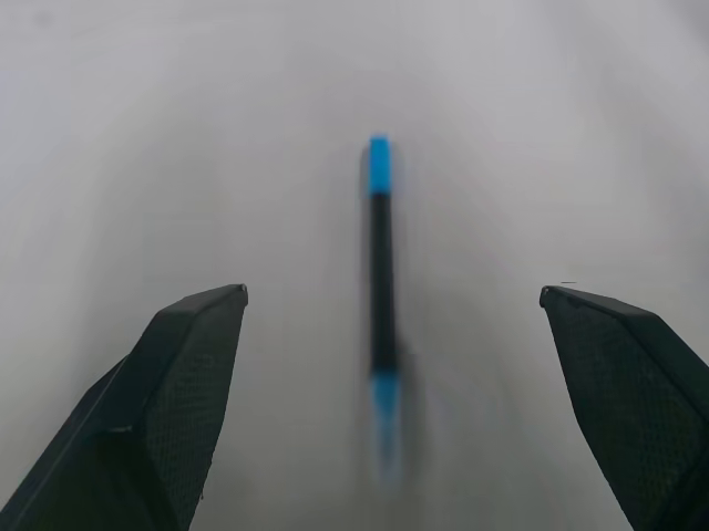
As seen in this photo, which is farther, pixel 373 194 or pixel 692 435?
pixel 373 194

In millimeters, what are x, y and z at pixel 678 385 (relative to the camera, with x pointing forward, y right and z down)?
(61, 46, 17)

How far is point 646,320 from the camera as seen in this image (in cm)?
7.2

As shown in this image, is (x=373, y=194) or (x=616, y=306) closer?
(x=616, y=306)

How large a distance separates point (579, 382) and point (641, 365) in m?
0.02

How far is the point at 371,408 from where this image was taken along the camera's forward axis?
0.13 m

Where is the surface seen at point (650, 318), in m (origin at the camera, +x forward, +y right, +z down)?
(0.072, 0.049, 0.008)

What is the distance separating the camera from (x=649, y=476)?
66 mm

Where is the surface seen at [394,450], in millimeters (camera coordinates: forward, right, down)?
(126, 12, 53)

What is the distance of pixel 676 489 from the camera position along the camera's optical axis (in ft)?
0.20

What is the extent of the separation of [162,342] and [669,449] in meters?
0.08

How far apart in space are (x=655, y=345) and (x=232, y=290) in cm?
7.8

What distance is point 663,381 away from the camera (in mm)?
63

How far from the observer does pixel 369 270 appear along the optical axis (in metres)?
0.16

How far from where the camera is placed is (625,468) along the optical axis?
0.233ft

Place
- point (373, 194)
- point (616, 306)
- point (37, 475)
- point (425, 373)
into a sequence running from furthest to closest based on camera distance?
point (373, 194) → point (425, 373) → point (616, 306) → point (37, 475)

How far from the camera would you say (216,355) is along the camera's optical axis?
82mm

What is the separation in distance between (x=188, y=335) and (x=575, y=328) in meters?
0.07

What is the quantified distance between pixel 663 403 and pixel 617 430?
1.3 cm

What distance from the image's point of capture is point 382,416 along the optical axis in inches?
5.19

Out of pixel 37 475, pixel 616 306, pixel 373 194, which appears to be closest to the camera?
pixel 37 475
